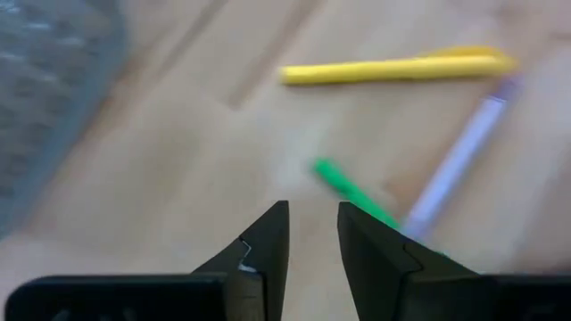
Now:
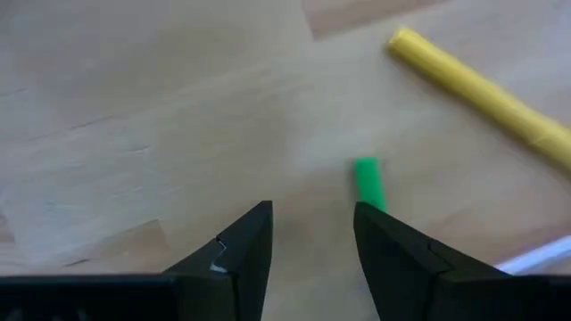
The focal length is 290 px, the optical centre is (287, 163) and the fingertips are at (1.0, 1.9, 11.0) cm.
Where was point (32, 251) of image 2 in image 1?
out of view
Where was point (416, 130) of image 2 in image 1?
[341, 120]
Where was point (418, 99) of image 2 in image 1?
[329, 100]
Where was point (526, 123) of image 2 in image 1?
[400, 68]
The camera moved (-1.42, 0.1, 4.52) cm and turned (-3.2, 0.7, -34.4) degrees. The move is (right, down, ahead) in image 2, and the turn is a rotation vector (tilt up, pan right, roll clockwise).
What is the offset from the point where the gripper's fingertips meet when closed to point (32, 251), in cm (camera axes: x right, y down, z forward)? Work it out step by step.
Same point in image 1: out of view, so can't triangulate
Estimated depth ≈ 10.4 cm
Right of the camera ≈ -9.3 cm
Down from the camera ≈ 3.2 cm
From the fingertips = (right, down, depth) - fingertips = (-9.3, 3.2, 10.4) - (1.0, 1.9, 11.0) = (-10.3, 1.3, -0.6) cm
Would the fingertips close on that exact spot? no
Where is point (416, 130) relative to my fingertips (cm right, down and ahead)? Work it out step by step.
Same point in image 1: (341, 120)
Lens distortion: small
With the camera's turn undone = (341, 120) rotated by (3.2, -0.7, 34.4) degrees = (357, 142)
Parallax in x = 357 - 416 = -59 px
Pixels from centre = 357 - 287 = 70 px
Depth = (focal length × move right - pixels from centre × move ahead) / parallax = (290 × (-1.42) - 70 × 4.52) / (-59) = (-411.8 - 316.4) / (-59) = -728.2 / (-59) = 12.3 cm
Right of the camera = (x - centre x) × depth / focal length = (416 - 287) × 12.3 / 290 = 5.5 cm
Down from the camera = (y - centre y) × depth / focal length = (130 - 163) × 12.3 / 290 = -1.4 cm
From the fingertips = (right, down, depth) - fingertips = (5.5, -1.4, 12.3) - (1.0, 1.9, 11.0) = (4.5, -3.3, 1.3) cm
Would the fingertips close on that exact spot? no
